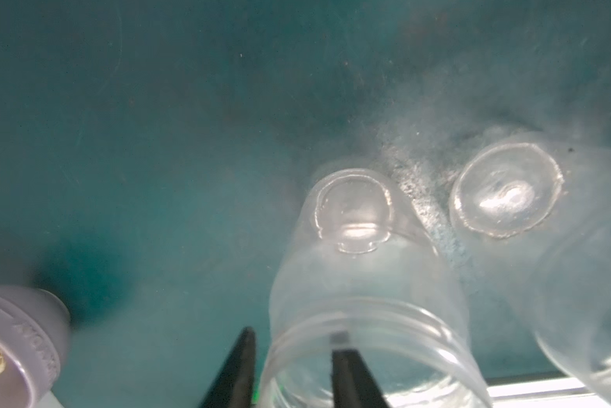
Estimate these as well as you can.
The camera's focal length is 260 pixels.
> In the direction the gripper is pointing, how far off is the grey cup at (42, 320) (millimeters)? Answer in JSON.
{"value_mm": 99}
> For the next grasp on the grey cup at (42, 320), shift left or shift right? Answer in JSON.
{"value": "left"}
